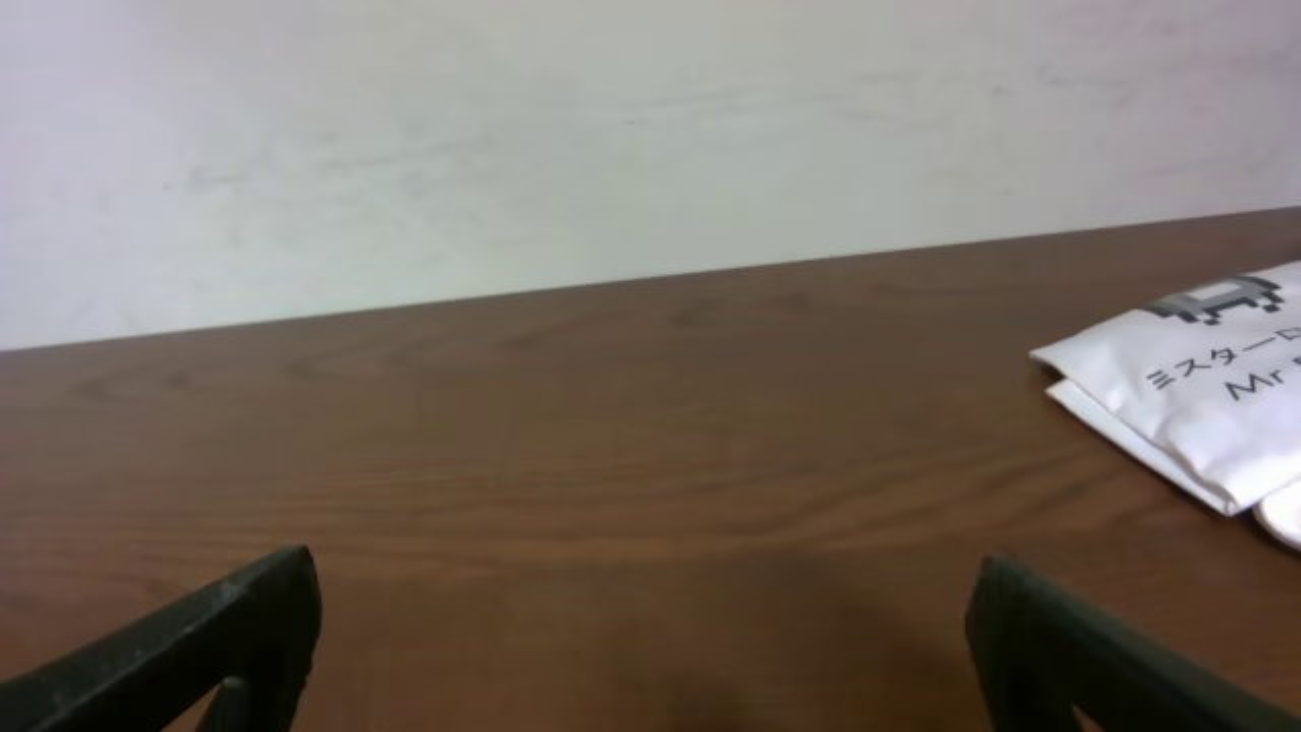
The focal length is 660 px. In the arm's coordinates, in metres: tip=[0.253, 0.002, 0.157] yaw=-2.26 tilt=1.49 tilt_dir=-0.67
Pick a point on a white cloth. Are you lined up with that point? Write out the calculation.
White cloth: at (1182, 373)
Going straight down, the gripper lands: below the picture
Offset right in the picture ≈ 0.255 m
Offset up in the picture ≈ 0.230 m
Picture right, in the arm's axes = (cos(yaw), sin(yaw)) = (cos(-2.26), sin(-2.26)) = (-0.636, -0.772)
Picture up, in the arm's axes = (-sin(yaw), cos(yaw)) = (0.772, -0.636)
Move = offset right × picture right + offset up × picture up = 0.255 × (-0.636, -0.772) + 0.230 × (0.772, -0.636) = (0.015, -0.343) m
New position = tip + move = (0.253, 0.002) + (0.015, -0.343) = (0.268, -0.341) m
Distance to move = √(0.015² + (-0.343)²) = 0.343 m
Lined up (within 0.02 m)? 0.343 ≥ 0.02, so no
